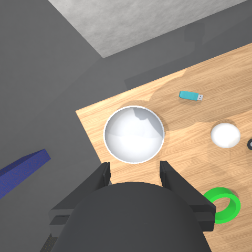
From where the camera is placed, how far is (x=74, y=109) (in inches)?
50.26

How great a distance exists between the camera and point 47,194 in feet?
5.034

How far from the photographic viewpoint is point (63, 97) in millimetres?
1258

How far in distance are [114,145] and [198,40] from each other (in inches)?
48.78

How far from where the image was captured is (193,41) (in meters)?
1.053

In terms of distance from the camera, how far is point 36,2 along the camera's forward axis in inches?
42.94

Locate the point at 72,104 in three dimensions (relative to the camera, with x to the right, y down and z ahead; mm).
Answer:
(-475, -196, 1266)

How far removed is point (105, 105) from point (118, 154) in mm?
113

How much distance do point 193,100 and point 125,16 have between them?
2.029 feet

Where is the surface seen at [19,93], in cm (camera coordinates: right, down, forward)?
(-91.6, -28.2, 127.8)

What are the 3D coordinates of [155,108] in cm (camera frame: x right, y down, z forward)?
(7.1, -4.0, 30.1)

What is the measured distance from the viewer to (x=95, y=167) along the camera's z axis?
1.415m

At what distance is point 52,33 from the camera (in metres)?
1.134

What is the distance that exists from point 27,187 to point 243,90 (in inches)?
76.51

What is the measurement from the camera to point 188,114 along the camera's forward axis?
0.978ft

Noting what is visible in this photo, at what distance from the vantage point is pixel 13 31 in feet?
3.792
